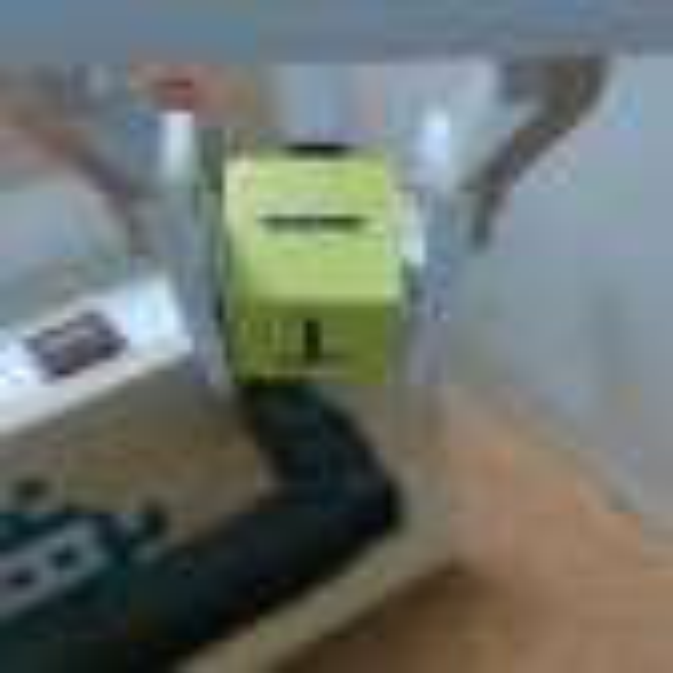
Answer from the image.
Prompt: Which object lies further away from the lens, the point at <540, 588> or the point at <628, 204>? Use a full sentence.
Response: Out of the point at <540, 588> and the point at <628, 204>, the one further from the camera is the point at <540, 588>.

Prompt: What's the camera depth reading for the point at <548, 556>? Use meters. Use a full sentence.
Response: The point at <548, 556> sits 0.421 metres from the camera.

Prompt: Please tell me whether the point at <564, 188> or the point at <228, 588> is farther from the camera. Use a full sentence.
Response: Of the point at <564, 188> and the point at <228, 588>, the more distant from the viewpoint is the point at <564, 188>.

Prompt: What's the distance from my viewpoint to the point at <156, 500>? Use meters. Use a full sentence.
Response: The photo places the point at <156, 500> at a depth of 0.307 metres.

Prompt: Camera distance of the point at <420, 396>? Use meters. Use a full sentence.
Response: The estimated depth of the point at <420, 396> from the camera is 0.355 metres.

